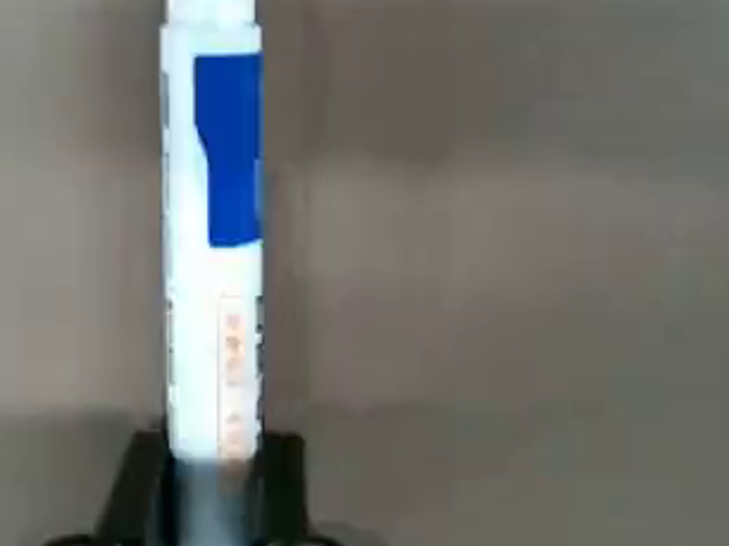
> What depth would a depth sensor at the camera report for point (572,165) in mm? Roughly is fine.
163 mm
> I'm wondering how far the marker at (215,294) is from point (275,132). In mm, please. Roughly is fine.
34 mm
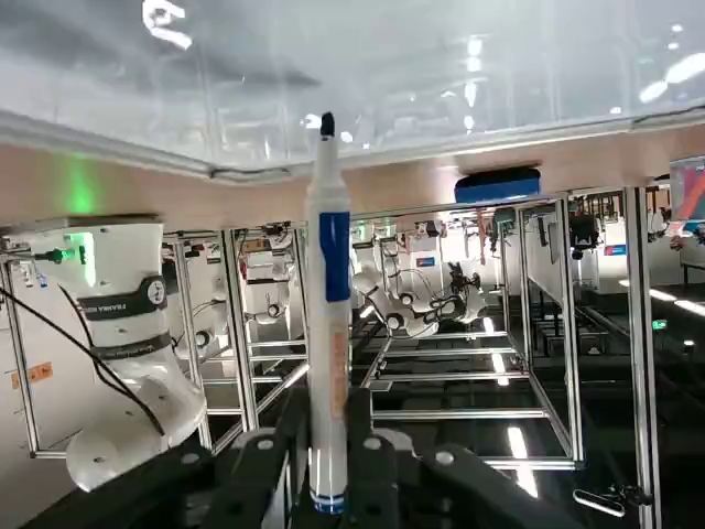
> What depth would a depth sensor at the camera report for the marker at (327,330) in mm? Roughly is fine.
131 mm
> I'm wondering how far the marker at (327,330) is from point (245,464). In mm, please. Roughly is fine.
45 mm
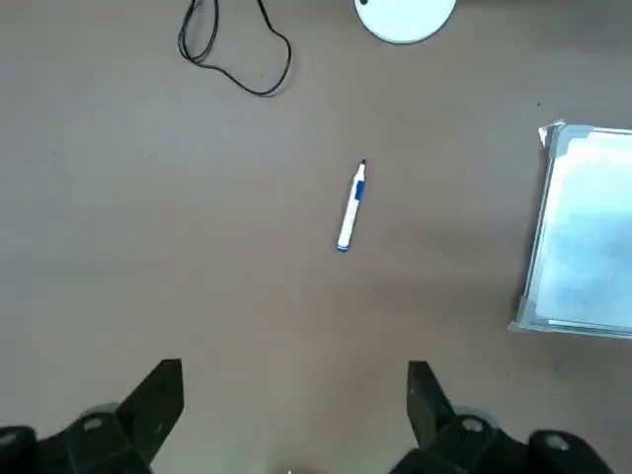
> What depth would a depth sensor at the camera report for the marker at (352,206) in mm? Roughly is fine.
560 mm
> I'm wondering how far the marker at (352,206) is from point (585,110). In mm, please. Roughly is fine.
348 mm
